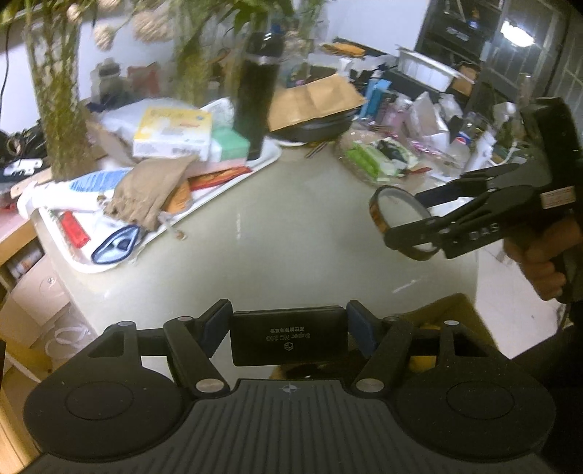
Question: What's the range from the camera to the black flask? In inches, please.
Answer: 16.4 inches.

